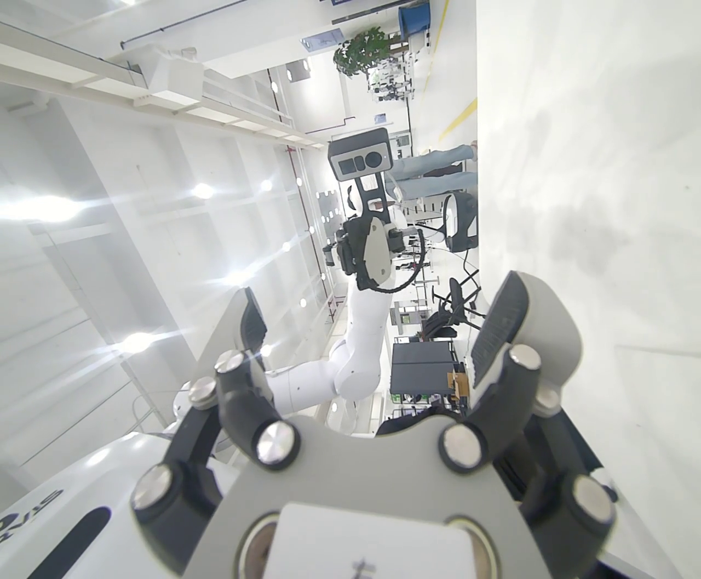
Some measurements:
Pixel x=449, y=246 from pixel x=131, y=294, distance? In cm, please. About 518 cm.
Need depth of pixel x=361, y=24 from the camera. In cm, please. About 399 cm.
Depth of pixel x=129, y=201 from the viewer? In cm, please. About 389 cm.
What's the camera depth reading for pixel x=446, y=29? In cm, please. About 304 cm.
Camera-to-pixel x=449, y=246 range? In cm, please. About 285 cm.
